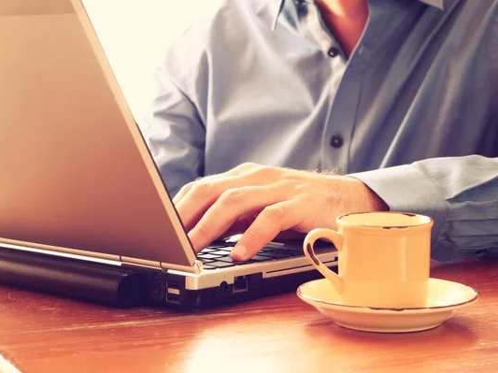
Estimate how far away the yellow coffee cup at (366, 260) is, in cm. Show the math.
Edges: (303, 251), (430, 251)
True size ~ 8.5 cm
Size in pixels = 430 - 303 = 127 px
Focal length ~ 1550 px
Depth = focal length * true size / size in pixels = 1550 * 8.5 / 127 = 103.7 cm
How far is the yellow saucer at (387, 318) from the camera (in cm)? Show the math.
Edges: (299, 298), (478, 298)
True size ~ 11.8 cm
Size in pixels = 478 - 299 = 179 px
Depth = focal length * true size / size in pixels = 1550 * 11.8 / 179 = 102.2 cm
